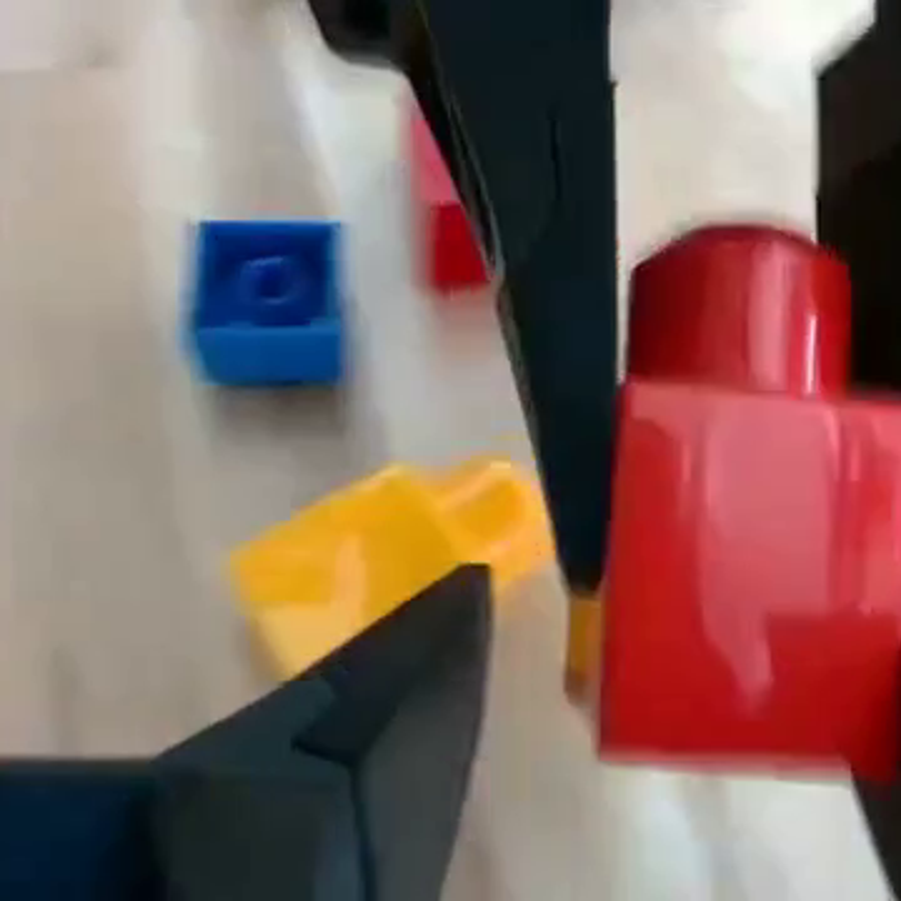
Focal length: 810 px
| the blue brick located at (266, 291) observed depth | 183 mm |
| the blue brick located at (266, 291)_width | 33 mm |
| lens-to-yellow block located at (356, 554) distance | 149 mm |
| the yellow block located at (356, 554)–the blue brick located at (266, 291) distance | 71 mm |
